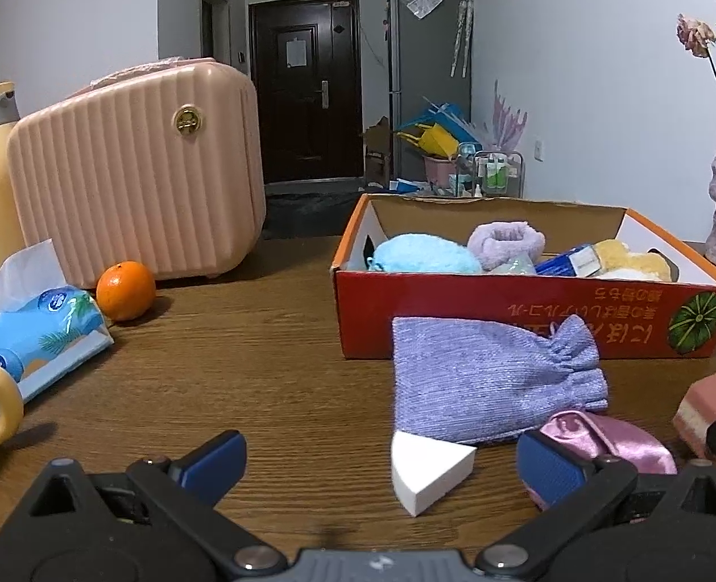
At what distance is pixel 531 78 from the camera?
1.674 metres

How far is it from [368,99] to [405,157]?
1.894m

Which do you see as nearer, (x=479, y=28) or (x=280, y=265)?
(x=280, y=265)

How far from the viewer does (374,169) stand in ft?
14.397

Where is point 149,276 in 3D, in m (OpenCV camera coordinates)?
(-0.210, -0.018, 0.392)

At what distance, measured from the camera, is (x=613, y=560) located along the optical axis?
47 millimetres

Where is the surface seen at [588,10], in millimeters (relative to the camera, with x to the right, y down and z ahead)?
(766, -1000, 1076)

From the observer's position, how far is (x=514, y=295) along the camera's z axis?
27.0 centimetres

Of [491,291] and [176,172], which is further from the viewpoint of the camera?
[176,172]

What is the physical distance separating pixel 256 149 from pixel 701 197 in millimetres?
949

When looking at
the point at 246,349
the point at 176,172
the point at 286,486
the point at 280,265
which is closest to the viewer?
the point at 286,486

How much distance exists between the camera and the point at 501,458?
0.704 feet

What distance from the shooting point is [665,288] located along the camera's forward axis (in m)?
0.252

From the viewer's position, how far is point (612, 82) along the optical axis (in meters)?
1.043

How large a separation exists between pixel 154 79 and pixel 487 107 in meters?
2.419

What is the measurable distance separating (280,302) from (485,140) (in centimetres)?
238.6

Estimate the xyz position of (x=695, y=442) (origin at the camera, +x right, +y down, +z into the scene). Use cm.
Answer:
(18.3, 7.8, 16.6)

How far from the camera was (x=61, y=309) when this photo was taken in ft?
0.988

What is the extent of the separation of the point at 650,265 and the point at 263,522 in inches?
14.30

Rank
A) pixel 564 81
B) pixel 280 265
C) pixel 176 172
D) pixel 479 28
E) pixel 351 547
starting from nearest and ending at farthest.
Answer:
pixel 351 547, pixel 176 172, pixel 280 265, pixel 564 81, pixel 479 28

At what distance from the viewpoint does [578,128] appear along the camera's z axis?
4.346 ft

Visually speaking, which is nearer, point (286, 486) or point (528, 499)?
point (528, 499)

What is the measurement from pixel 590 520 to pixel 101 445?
0.923ft
